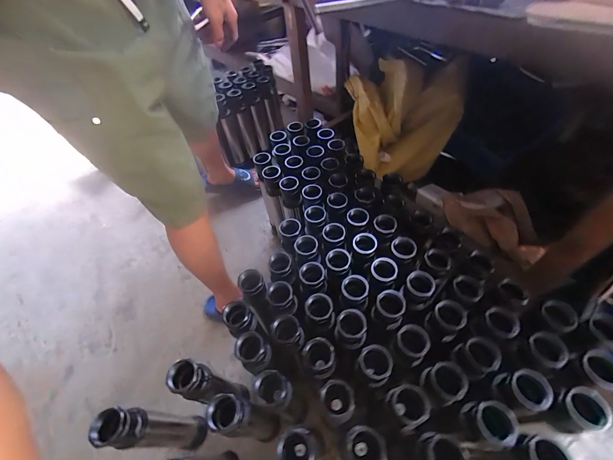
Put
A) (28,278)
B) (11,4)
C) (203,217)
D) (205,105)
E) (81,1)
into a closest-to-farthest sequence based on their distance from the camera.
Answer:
1. (11,4)
2. (81,1)
3. (203,217)
4. (205,105)
5. (28,278)

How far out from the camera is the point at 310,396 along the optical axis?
776 mm

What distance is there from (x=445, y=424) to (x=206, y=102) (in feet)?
2.785

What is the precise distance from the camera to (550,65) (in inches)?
40.01

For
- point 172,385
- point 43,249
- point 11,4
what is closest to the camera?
point 11,4

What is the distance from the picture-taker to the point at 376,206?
2.387 ft

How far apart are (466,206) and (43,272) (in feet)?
5.008

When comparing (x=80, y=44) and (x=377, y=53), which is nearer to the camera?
(x=80, y=44)

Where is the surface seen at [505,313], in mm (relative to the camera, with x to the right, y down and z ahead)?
(388, 162, 538)

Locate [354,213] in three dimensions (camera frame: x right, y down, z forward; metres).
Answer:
(0.120, -0.042, 0.692)

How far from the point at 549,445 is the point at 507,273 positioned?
1.394ft

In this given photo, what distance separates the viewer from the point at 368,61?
1.414 meters

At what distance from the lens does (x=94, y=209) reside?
1.330 m

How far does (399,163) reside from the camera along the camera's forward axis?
1.075 meters

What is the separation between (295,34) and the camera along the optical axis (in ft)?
2.790

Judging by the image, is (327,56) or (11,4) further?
(327,56)

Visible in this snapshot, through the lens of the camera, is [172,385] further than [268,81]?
No

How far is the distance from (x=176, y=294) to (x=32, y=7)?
0.848 m

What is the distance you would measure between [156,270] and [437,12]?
1158 millimetres

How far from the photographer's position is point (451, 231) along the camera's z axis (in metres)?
0.650

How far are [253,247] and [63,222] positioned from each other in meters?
0.936

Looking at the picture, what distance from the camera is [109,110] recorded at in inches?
15.85

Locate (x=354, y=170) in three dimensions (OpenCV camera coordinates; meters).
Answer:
(0.139, -0.172, 0.795)
